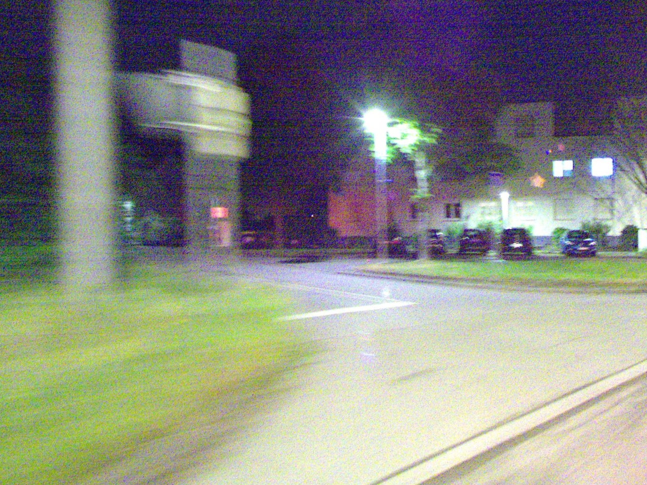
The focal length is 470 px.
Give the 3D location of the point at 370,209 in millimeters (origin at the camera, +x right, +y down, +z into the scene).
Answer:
(4013, -2615, 38980)

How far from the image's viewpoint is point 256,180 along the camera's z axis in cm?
3035

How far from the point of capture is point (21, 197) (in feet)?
36.1

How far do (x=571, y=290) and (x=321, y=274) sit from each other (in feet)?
30.9

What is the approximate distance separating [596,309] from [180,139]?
65175 mm

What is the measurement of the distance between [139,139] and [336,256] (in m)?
51.6

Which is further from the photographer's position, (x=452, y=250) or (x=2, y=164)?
(x=452, y=250)

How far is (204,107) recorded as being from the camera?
5.58 m

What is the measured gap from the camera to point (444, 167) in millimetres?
21651

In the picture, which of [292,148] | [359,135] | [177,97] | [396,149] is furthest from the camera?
[359,135]

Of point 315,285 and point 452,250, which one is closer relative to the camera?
point 315,285

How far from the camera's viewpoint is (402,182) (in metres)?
38.0

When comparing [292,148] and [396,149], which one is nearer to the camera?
[396,149]

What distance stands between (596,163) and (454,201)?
10.9 m

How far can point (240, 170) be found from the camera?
102ft

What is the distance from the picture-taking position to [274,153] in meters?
30.8

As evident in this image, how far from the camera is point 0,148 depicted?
32.4ft

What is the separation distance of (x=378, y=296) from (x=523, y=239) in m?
16.7

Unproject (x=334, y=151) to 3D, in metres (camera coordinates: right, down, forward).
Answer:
(0.79, -6.01, 32.05)

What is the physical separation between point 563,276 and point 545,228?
2423cm

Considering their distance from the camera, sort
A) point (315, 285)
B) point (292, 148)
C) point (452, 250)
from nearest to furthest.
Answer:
point (315, 285), point (292, 148), point (452, 250)

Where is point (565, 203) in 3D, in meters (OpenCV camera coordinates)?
(18.39, -2.80, 34.08)

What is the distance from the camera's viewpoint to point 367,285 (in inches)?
567
